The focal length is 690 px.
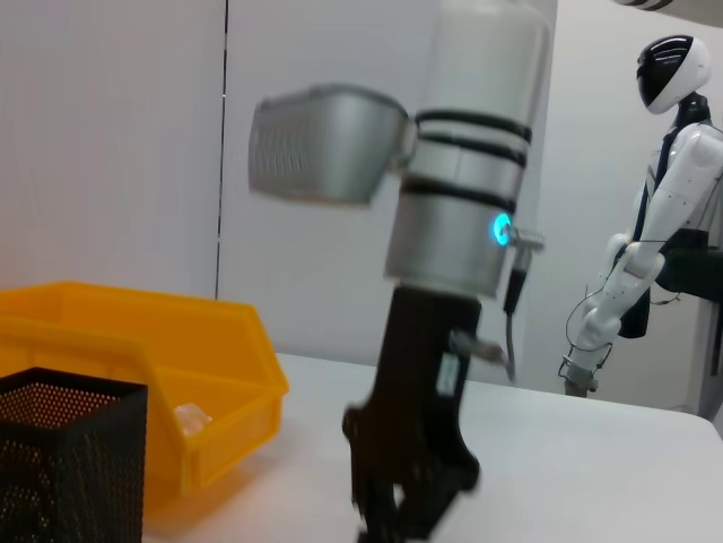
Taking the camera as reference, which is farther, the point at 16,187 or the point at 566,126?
the point at 566,126

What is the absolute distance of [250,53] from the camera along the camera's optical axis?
86.2cm

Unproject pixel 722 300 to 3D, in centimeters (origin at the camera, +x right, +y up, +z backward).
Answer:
(99.6, -6.9, -188.3)

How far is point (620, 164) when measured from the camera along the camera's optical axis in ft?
7.720

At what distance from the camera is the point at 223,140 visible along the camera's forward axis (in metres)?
0.884

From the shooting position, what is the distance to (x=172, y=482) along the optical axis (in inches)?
16.22

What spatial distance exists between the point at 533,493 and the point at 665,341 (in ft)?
6.894

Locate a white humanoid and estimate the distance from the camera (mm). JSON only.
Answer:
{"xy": [661, 226], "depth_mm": 1802}

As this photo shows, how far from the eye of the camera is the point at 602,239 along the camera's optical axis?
2390mm

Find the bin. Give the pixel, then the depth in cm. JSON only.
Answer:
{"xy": [136, 362], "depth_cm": 41.1}

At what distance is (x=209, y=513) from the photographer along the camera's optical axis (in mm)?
455

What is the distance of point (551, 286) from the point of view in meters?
2.448

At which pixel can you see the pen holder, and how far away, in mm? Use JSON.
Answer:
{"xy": [68, 451], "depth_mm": 299}

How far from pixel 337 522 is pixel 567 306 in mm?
2132

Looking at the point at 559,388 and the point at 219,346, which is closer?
the point at 219,346

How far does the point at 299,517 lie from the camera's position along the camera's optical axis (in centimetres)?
45.6

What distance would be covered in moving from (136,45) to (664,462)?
63.6cm

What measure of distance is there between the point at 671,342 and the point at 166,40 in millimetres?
2142

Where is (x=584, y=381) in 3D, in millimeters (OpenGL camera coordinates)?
(658, -306, -1978)

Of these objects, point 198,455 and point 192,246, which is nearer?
point 198,455
